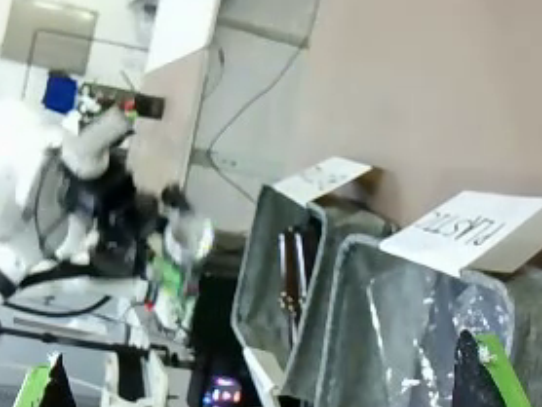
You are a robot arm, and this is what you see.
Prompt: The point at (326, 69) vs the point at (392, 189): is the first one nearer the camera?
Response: No.

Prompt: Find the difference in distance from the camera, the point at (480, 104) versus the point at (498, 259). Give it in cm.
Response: 17.2 cm.

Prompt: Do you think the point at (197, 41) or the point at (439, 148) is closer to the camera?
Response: The point at (439, 148).

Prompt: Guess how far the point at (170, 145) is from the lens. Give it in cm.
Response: 190.4 cm.

